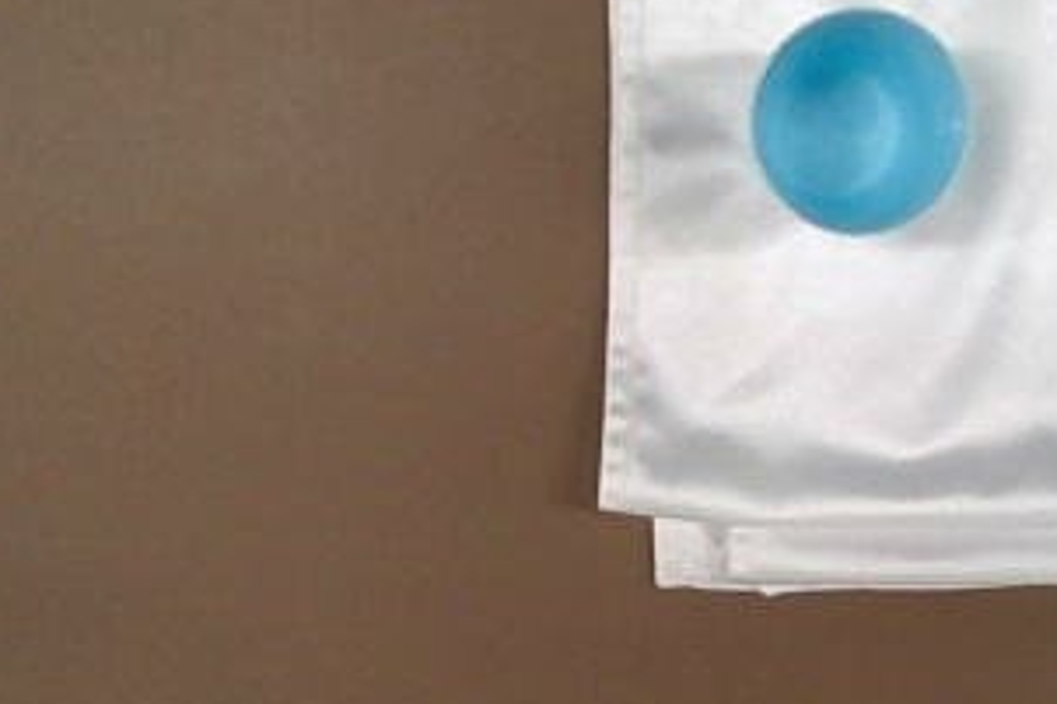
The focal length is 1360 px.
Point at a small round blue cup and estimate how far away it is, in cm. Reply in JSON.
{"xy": [859, 99], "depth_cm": 45.2}
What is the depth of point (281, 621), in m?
0.60
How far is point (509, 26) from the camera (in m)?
0.54
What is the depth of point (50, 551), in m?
0.59
